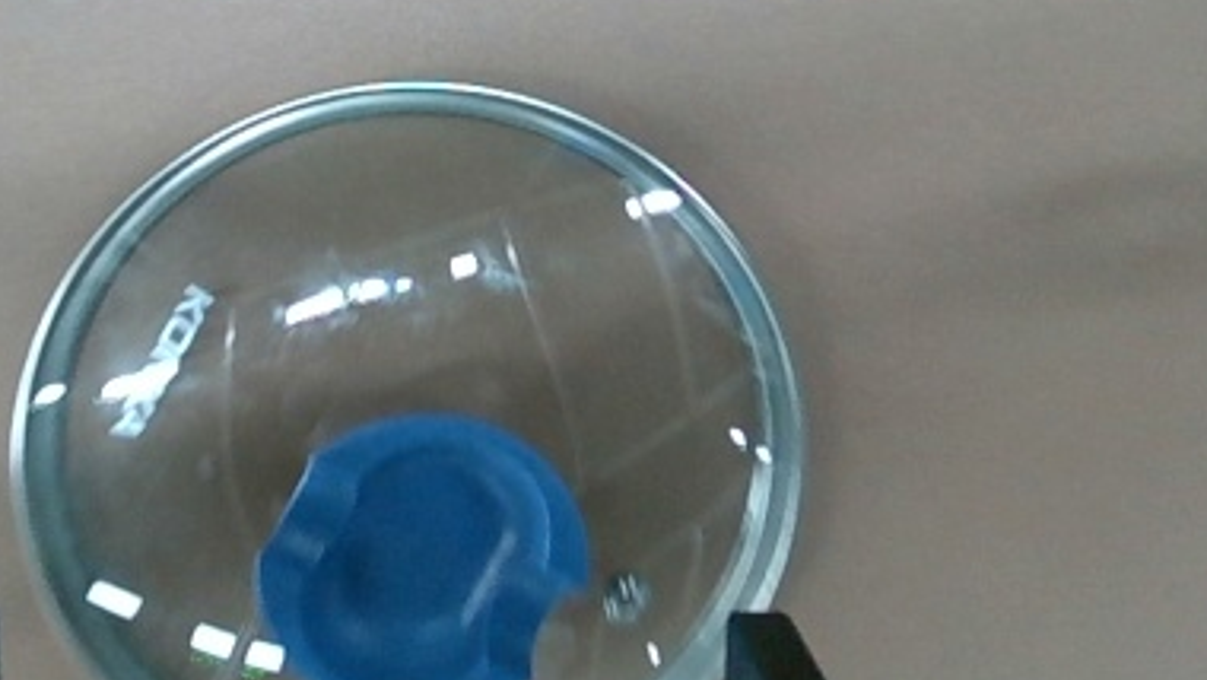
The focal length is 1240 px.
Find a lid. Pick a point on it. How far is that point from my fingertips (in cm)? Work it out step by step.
Where the fingertips would meet: at (367, 635), depth ~ 16.4 cm
Lid: at (436, 316), depth ~ 26.7 cm
Forward = object depth - fingertip depth = 26.7 - 16.4 = 10.3 cm
Right of the fingertips ~ 0.9 cm
Down from the fingertips ~ -3.1 cm
Distance = sqrt(forward**2 + right**2 + down**2) = sqrt(10.3**2 + 0.9**2 + (-3.1)**2) = 10.8 cm
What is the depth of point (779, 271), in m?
0.27
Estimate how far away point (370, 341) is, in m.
0.27
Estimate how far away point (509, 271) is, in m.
0.27
